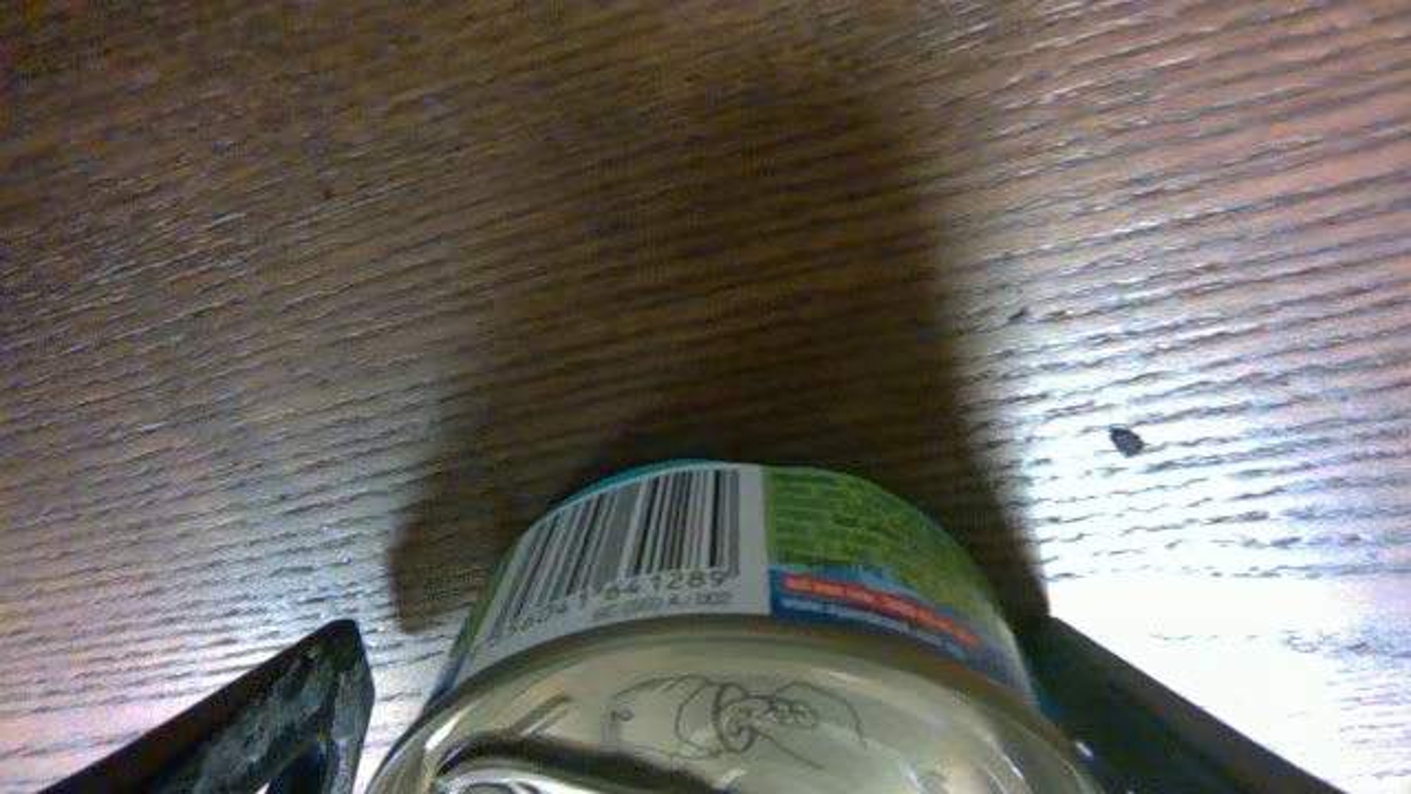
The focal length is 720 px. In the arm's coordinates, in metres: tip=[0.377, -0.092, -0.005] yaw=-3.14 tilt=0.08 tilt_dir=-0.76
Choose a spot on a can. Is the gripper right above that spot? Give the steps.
Can: at (737, 636)
Spot straight below the gripper: (699, 633)
Error right in the image ≈ 0.005 m
Error up in the image ≈ 0.026 m
Image right, in the arm's axes = (cos(yaw), sin(yaw)) = (cos(-3.14), sin(-3.14)) = (-1.000, -0.002)
Image up, in the arm's axes = (-sin(yaw), cos(yaw)) = (0.002, -1.000)
Move = error right × image right + error up × image up = 0.005 × (-1.000, -0.002) + 0.026 × (0.002, -1.000) = (-0.005, -0.026) m
Goal = tip + move = (0.377, -0.092) + (-0.005, -0.026) = (0.372, -0.118) m
Distance to move = √((-0.005)² + (-0.026)²) = 0.026 m
Lined up (within 0.02 m)? 0.026 ≥ 0.02, so no
